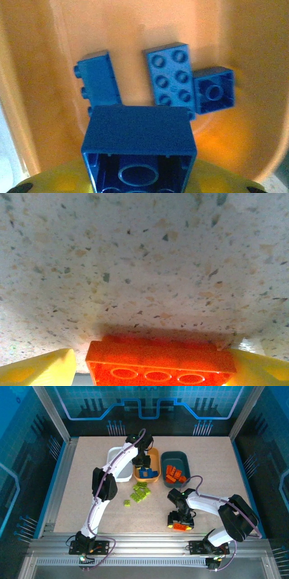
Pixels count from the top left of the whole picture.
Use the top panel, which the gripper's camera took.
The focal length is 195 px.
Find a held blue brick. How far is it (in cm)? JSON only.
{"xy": [138, 143], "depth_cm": 5.4}
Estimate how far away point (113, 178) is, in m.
0.070
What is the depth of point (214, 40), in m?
0.161
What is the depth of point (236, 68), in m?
0.155
